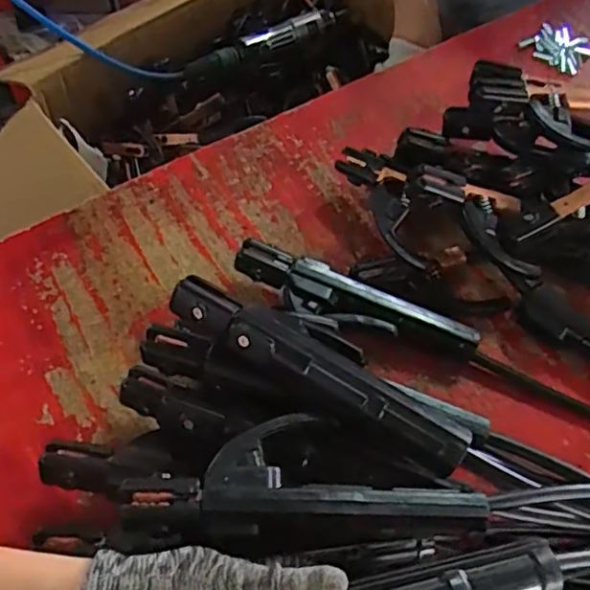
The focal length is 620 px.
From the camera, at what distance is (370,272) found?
50.6cm

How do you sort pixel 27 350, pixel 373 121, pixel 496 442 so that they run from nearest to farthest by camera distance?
pixel 496 442 < pixel 27 350 < pixel 373 121

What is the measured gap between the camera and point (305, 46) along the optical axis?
87.0 centimetres

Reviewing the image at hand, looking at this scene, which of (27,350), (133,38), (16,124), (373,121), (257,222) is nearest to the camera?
(27,350)

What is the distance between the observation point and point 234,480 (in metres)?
0.34

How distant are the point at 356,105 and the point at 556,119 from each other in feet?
0.68

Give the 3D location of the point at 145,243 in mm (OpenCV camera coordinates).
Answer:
(-130, -44, 534)

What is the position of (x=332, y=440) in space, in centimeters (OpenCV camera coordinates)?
(2.3, 8.8, 37.6)

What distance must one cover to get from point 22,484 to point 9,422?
0.05 m

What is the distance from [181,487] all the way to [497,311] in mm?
305

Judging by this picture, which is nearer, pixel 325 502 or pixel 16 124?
pixel 325 502

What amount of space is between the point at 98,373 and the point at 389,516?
0.26 meters

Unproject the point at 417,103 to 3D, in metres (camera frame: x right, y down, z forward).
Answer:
(0.123, -0.192, 0.620)

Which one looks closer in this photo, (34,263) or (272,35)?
(34,263)

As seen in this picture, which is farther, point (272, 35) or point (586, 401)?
point (272, 35)

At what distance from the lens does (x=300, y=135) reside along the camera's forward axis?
0.60m

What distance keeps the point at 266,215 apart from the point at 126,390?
8.19 inches

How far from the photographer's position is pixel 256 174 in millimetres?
575

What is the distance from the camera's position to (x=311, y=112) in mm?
610

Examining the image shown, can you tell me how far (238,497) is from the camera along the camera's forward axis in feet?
1.08

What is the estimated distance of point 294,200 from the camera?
56.2 cm

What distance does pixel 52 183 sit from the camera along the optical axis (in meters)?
0.75

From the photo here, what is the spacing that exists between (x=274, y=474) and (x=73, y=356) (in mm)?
220
